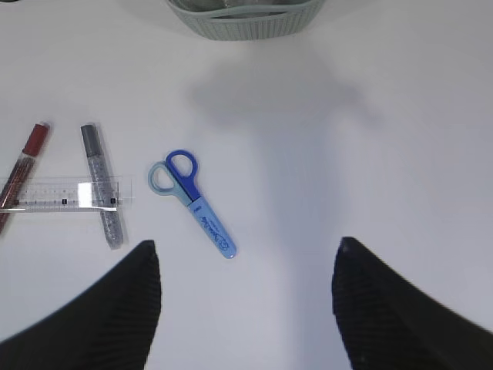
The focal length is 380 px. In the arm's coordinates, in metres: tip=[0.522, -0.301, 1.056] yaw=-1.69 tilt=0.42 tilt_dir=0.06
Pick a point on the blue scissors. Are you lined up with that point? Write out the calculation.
Blue scissors: pixel (192, 202)
Where the gripper would land: (260, 191)
Gap right in the image: about -0.069 m
Gap up in the image: about -0.010 m
Image right, in the arm's axes = (cos(yaw), sin(yaw)) = (cos(-1.69), sin(-1.69)) = (-0.119, -0.993)
Image up, in the arm's axes = (-sin(yaw), cos(yaw)) = (0.993, -0.119)
Move = gap right * image right + gap up * image up = -0.069 * (-0.119, -0.993) + (-0.010) * (0.993, -0.119) = (-0.002, 0.070) m
Goal = tip + move = (0.522, -0.301) + (-0.002, 0.070) = (0.520, -0.231) m
Distance to move = sqrt((-0.002)^2 + 0.070^2) = 0.070 m
Lined up (within 0.02 m)? 0.070 >= 0.02, so no
